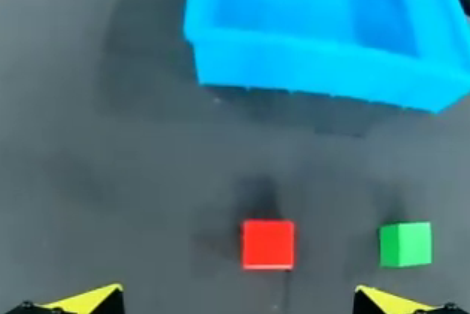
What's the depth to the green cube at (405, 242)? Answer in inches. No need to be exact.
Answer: 8 inches
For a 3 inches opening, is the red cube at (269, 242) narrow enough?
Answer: Yes
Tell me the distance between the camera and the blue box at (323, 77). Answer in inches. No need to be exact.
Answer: 9 inches
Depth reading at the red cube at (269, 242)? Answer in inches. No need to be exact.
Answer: 7 inches
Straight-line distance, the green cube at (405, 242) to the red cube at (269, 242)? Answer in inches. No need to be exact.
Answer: 4 inches
